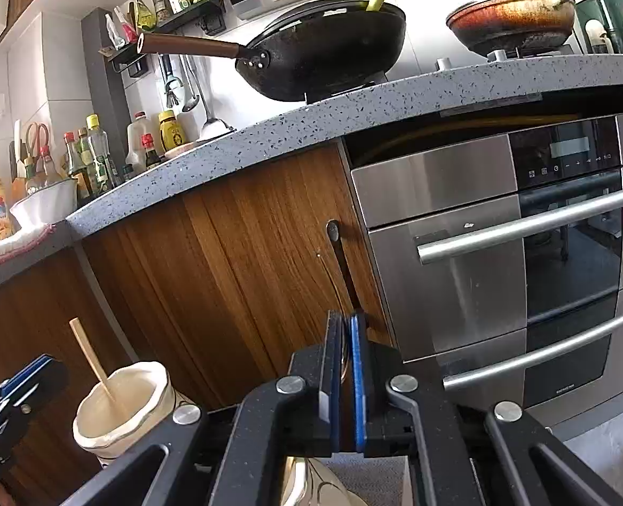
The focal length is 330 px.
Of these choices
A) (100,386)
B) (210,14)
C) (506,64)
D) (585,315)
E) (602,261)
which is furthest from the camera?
(210,14)

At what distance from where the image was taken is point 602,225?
13.05 inches

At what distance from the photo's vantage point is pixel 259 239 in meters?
0.42

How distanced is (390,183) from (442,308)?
7.23 inches

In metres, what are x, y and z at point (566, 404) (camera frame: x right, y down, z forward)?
(0.497, 0.314, 0.456)

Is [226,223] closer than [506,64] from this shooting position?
No

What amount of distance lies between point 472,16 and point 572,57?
0.33 meters

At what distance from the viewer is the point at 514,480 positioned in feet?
0.14

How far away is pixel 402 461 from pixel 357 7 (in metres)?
0.61

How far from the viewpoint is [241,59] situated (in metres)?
0.50

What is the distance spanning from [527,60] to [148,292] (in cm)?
61.5

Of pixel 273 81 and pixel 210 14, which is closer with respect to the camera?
pixel 273 81

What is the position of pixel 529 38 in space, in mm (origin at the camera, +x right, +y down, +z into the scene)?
(417, -422, 433)

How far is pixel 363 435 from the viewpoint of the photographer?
0.07 meters

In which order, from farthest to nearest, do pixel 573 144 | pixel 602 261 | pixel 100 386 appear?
pixel 602 261 > pixel 573 144 > pixel 100 386

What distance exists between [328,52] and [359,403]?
1.781 ft

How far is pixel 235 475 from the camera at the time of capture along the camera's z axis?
0.05 meters

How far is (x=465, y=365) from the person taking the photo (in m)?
0.44

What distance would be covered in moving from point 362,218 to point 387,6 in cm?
39.1

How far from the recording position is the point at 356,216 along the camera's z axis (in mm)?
388

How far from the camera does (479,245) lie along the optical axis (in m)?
0.33

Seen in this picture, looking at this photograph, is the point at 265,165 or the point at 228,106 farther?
the point at 228,106

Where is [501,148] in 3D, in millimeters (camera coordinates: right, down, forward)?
(223, -124, 329)
